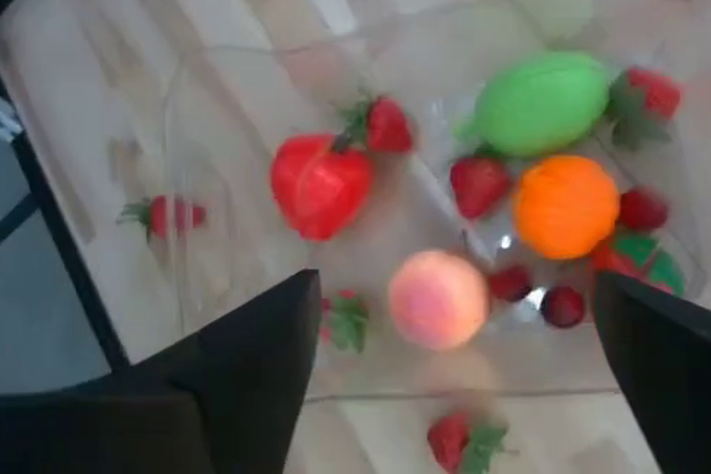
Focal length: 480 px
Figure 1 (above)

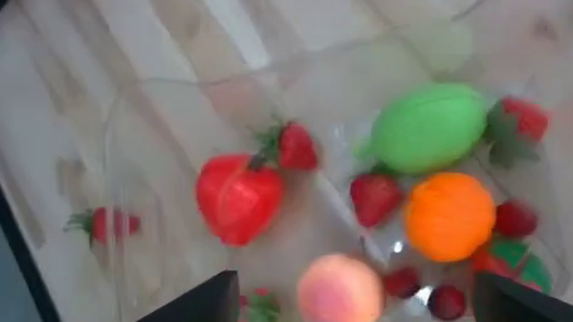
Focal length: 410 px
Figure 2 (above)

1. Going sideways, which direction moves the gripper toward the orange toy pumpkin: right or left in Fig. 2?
right
